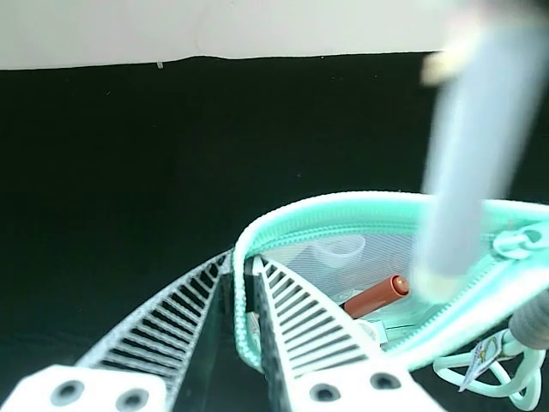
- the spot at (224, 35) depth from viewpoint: 32 cm
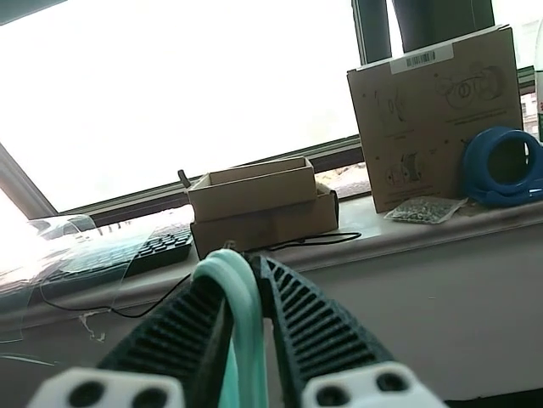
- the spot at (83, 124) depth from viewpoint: 81 cm
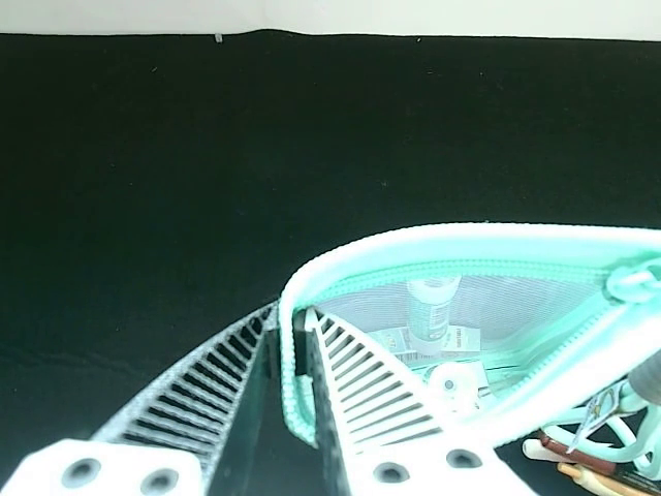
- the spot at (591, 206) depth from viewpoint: 31 cm
